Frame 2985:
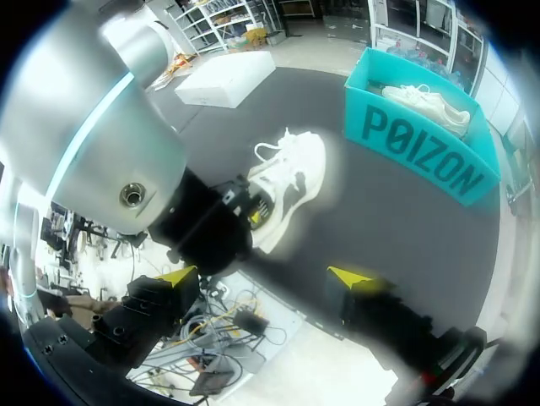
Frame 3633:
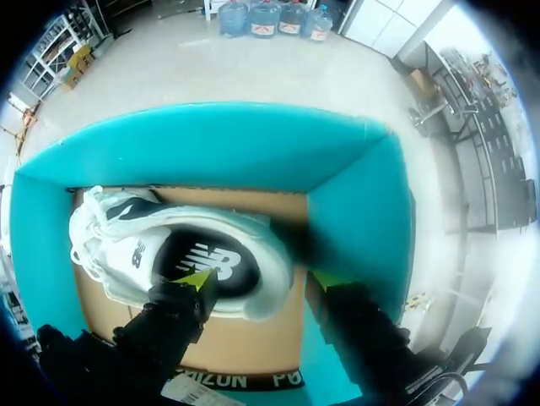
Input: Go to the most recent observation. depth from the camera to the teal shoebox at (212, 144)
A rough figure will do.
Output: around 4 inches
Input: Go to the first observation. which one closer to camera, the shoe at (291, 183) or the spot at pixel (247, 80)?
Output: the shoe at (291, 183)
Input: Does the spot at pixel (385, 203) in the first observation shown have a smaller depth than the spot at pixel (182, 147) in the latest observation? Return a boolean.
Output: false
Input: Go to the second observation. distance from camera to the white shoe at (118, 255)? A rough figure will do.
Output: around 4 inches
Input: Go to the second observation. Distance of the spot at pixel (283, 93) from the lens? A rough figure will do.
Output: around 9 inches
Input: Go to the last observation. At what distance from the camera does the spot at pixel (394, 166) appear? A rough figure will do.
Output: around 3 inches
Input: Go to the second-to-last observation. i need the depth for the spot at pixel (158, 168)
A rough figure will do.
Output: around 4 inches
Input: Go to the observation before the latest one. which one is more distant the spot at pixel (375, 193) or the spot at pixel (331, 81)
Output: the spot at pixel (331, 81)
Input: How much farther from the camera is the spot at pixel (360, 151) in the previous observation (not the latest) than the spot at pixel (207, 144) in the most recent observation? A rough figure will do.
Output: 11 inches
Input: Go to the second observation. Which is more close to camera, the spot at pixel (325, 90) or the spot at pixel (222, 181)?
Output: the spot at pixel (222, 181)
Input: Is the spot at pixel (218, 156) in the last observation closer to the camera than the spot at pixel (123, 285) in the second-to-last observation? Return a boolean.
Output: true
